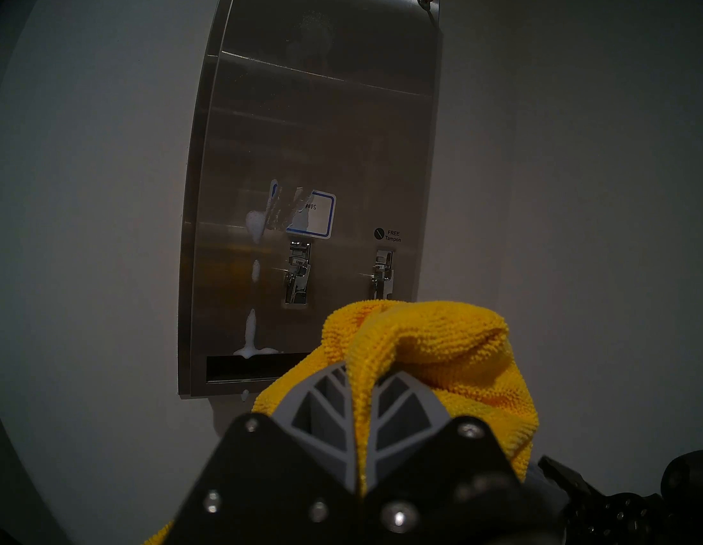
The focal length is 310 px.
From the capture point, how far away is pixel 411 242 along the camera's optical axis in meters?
0.469

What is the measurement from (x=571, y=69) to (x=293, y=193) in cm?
58.9

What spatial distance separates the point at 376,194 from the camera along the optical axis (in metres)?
0.437

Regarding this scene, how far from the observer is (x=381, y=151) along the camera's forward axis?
43.2 centimetres

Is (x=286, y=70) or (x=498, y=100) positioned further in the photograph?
(x=498, y=100)

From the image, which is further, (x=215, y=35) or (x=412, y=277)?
(x=412, y=277)

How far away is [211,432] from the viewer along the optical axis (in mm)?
428

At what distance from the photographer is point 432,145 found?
53.5 centimetres

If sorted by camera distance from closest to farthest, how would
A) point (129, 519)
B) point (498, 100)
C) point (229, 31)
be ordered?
point (229, 31) → point (129, 519) → point (498, 100)

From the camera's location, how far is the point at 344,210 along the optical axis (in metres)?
0.420

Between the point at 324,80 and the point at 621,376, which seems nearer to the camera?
the point at 324,80

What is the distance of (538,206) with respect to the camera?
0.578 metres

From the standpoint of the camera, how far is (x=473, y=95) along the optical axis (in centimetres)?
56.3

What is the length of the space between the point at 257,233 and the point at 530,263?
51.8 cm

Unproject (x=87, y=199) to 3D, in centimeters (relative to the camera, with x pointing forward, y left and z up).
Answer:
(33.4, 31.9, 8.9)

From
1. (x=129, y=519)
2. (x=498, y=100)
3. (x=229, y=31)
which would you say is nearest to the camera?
(x=229, y=31)

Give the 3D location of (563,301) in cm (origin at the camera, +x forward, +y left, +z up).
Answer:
(52.9, -38.8, -5.2)

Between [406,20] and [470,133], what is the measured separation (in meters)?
0.235

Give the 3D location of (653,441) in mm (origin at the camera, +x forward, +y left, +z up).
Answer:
(370, -480, -268)

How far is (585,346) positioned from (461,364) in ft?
1.785

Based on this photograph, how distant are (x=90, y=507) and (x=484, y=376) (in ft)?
1.976

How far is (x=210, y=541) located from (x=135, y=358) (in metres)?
0.420

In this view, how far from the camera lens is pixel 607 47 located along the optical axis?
17.29 inches
